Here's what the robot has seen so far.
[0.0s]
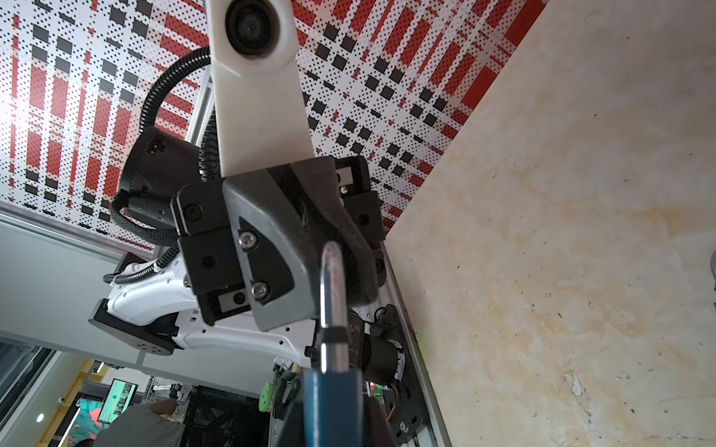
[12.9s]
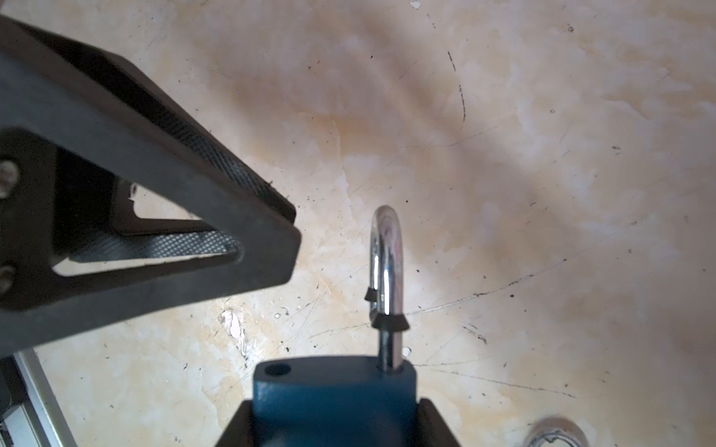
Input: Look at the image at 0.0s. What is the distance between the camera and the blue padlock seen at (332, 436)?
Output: 2.7 in
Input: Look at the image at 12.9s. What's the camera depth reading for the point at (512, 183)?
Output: 8.6 in
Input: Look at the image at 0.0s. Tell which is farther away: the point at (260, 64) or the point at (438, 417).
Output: the point at (438, 417)
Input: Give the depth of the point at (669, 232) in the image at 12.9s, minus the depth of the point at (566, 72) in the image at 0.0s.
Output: -9.5 in
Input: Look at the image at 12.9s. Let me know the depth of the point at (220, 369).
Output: 8.8 in
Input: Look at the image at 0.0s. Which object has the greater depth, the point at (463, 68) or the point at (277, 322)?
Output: the point at (463, 68)
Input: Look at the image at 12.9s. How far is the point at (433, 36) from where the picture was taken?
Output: 9.3 in
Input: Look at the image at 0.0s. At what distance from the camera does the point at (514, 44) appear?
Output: 24.4 in
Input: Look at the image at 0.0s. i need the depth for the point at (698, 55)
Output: 12.8 in
